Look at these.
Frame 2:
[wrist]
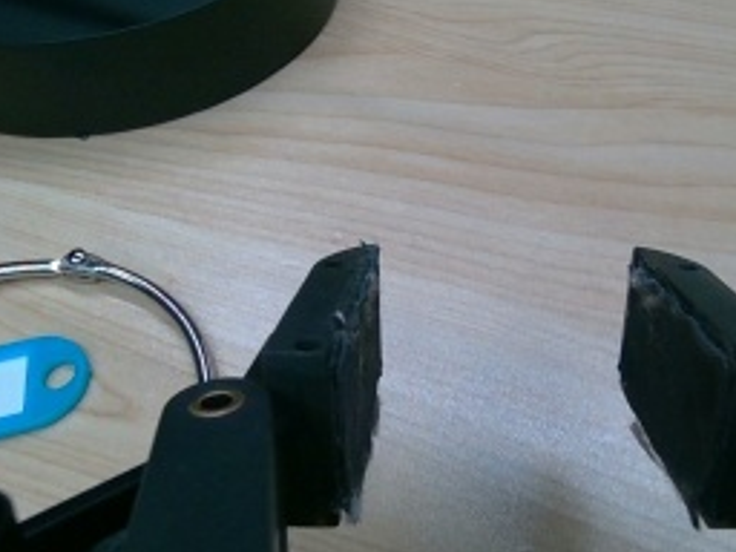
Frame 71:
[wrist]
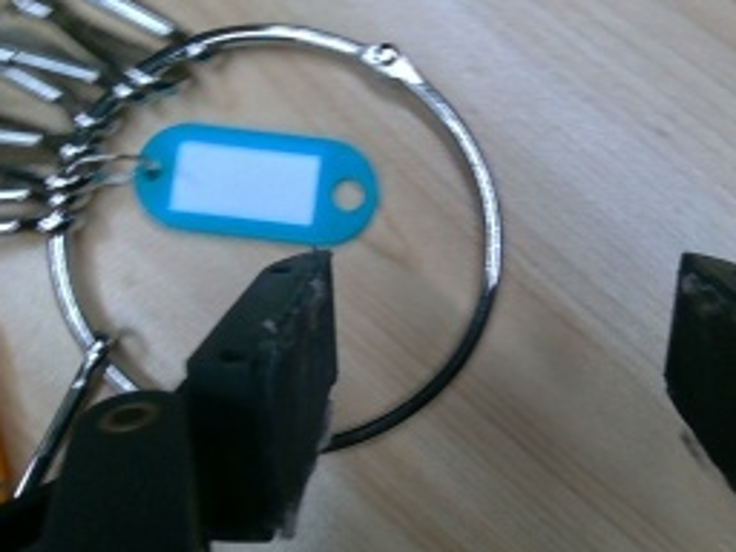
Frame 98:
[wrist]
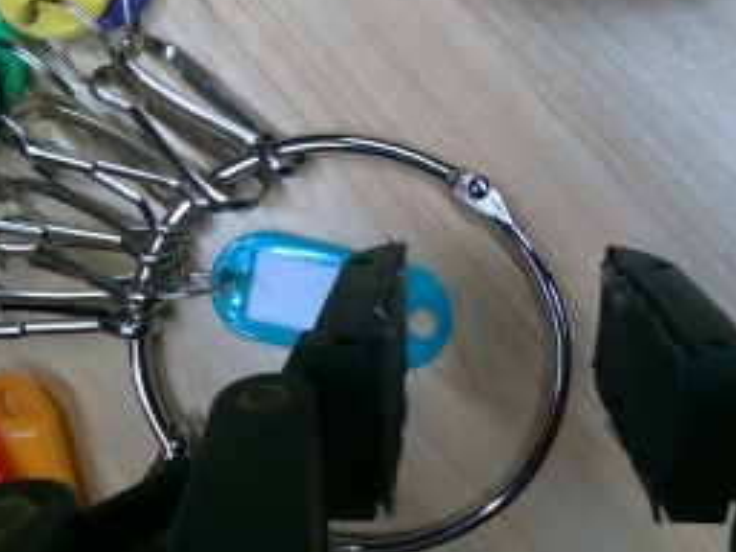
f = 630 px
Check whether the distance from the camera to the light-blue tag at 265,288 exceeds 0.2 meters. Nope
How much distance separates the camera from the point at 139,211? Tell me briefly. Roughly 0.131 meters.
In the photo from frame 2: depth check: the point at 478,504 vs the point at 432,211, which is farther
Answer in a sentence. The point at 432,211 is further.
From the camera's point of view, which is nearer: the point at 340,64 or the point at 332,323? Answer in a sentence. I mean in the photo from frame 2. It looks like the point at 332,323 is nearer.
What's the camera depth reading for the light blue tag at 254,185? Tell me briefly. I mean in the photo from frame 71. Approximately 0.131 meters.
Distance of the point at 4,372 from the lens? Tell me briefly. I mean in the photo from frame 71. 0.133 meters from the camera.
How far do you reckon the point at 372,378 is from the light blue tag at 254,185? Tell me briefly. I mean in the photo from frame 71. Straight line: 0.046 meters.
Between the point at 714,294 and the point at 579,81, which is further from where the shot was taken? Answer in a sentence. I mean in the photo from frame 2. It's the point at 579,81.
